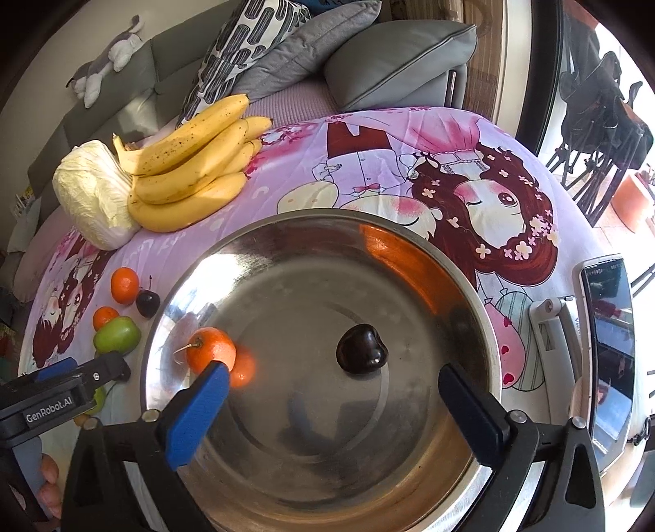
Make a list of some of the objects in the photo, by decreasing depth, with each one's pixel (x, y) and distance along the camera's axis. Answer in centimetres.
1. yellow banana bunch: [178, 215]; 24.7 cm
2. yellow banana bunch: [183, 181]; 22.4 cm
3. yellow banana bunch: [161, 156]; 20.7 cm
4. orange tomato: [125, 283]; 19.7 cm
5. dark cherry: [147, 302]; 19.3 cm
6. orange tomato: [243, 370]; 16.5 cm
7. orange tomato: [208, 344]; 14.6 cm
8. dark cherry: [361, 350]; 13.8 cm
9. stainless steel bowl: [308, 442]; 13.5 cm

